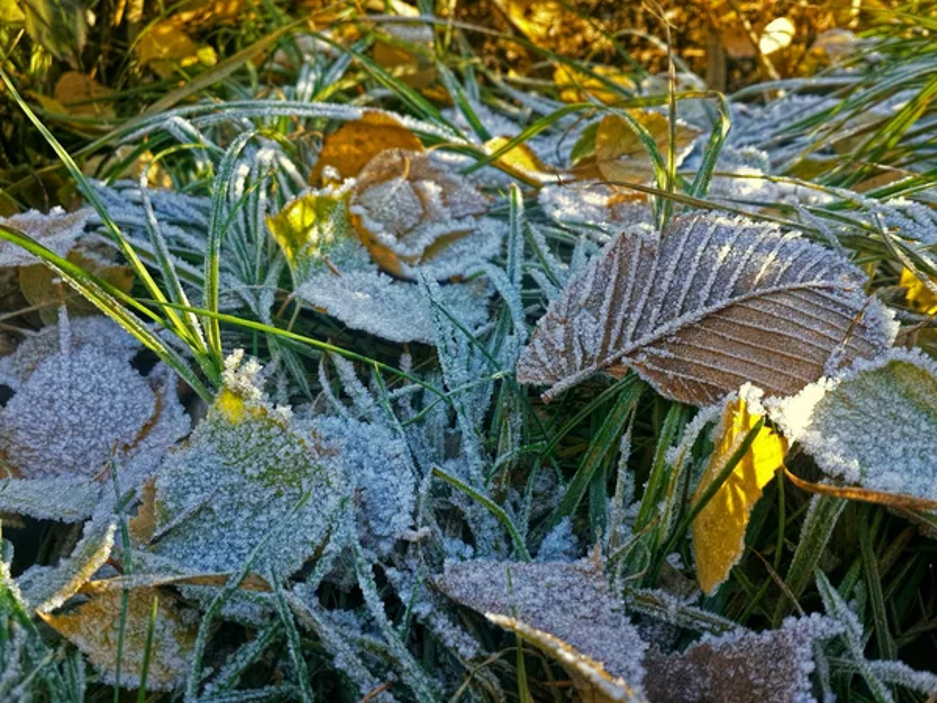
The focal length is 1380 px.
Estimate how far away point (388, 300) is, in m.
0.383
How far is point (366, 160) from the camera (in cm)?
43.7
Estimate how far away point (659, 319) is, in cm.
34.2
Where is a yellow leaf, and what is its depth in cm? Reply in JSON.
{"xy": [733, 492], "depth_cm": 30.1}
